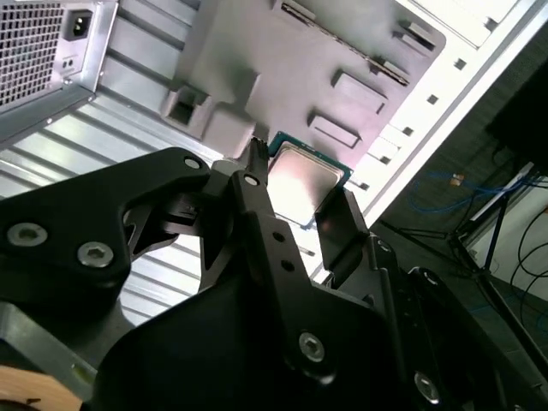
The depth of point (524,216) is 1261 mm.
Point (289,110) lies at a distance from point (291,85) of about 26 mm.
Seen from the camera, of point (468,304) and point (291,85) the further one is point (468,304).
